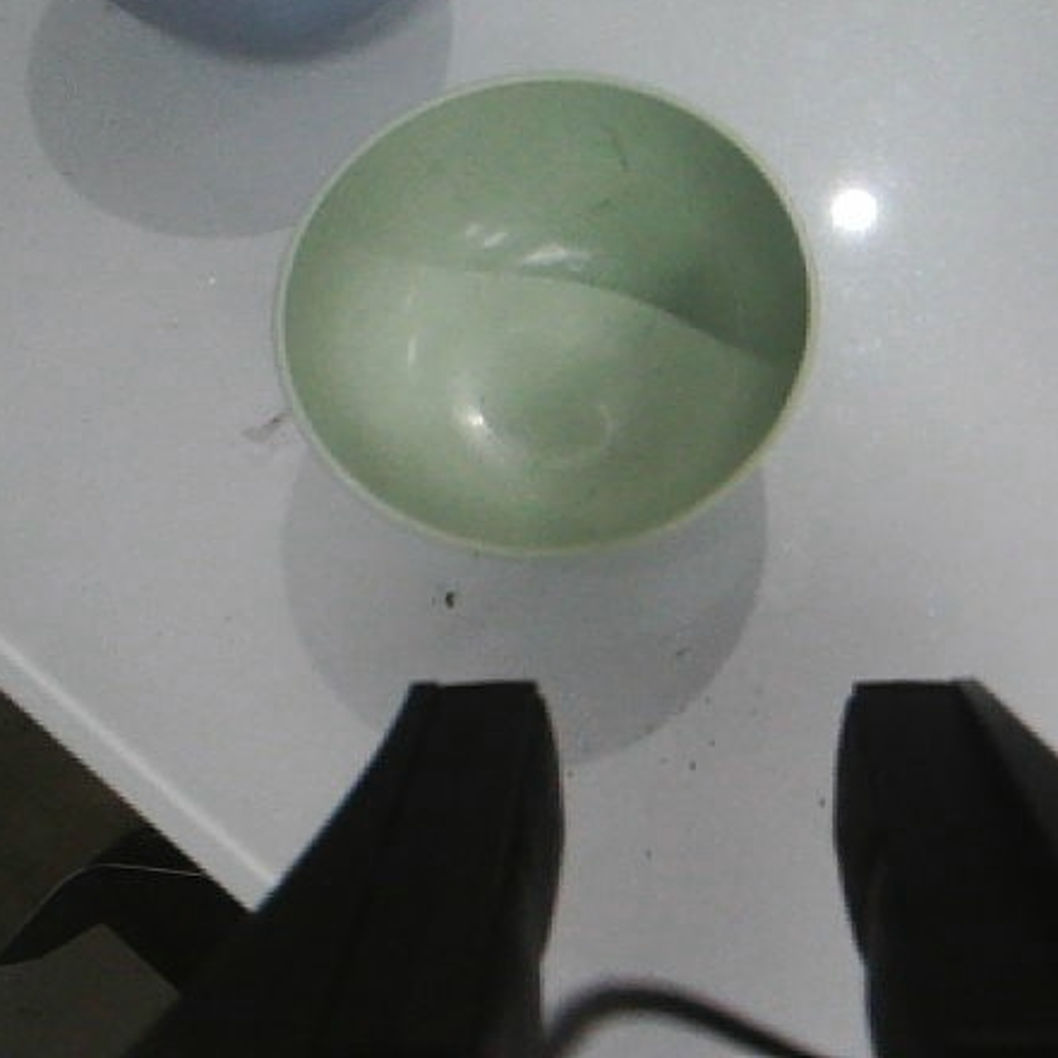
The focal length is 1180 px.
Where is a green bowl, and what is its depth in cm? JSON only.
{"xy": [545, 296], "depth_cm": 34.3}
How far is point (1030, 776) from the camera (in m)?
0.09
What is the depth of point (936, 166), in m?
0.37
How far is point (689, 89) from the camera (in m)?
0.38
